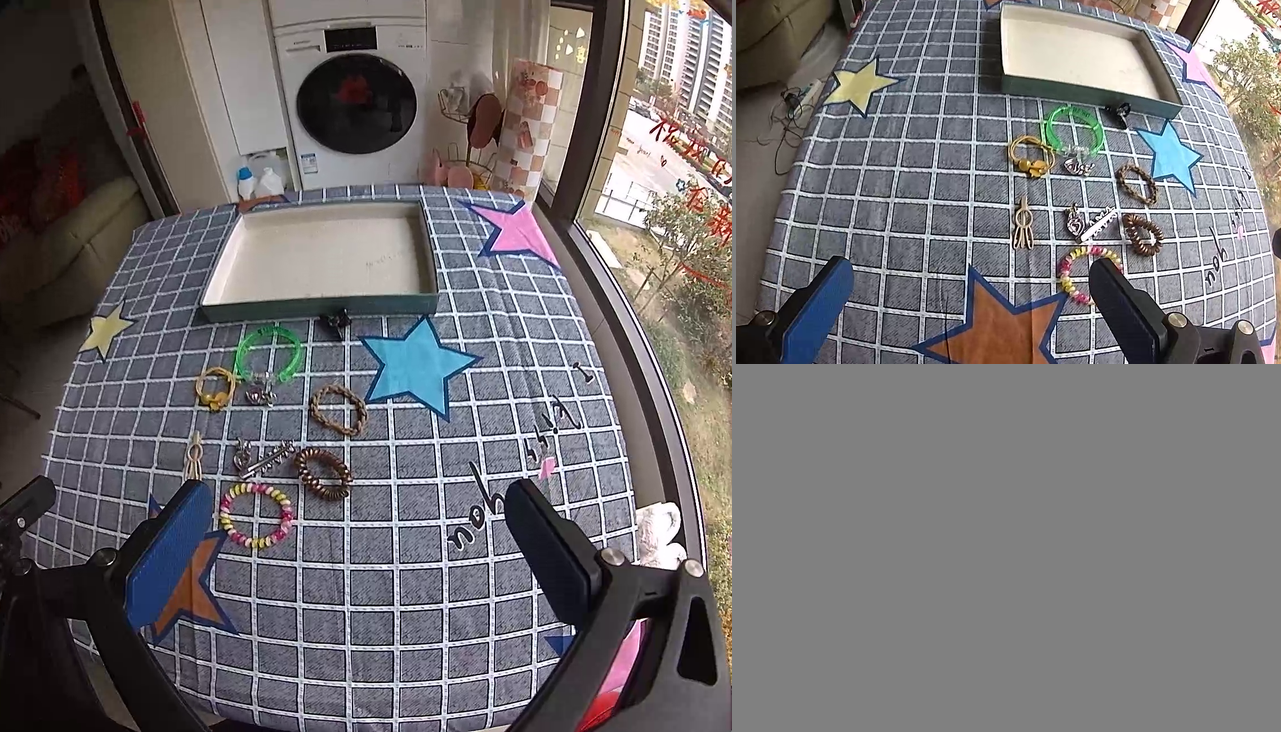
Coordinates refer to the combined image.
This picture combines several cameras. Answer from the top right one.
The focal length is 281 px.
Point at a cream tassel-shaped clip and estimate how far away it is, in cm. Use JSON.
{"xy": [1023, 223], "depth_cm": 28.3}
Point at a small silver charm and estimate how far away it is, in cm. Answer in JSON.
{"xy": [1077, 166], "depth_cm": 31.0}
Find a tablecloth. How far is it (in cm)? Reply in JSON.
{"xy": [898, 186], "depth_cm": 30.4}
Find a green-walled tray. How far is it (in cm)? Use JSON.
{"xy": [1085, 92], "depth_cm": 34.1}
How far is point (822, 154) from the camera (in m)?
0.324
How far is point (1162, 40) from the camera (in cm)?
46.3
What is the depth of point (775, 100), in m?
1.094
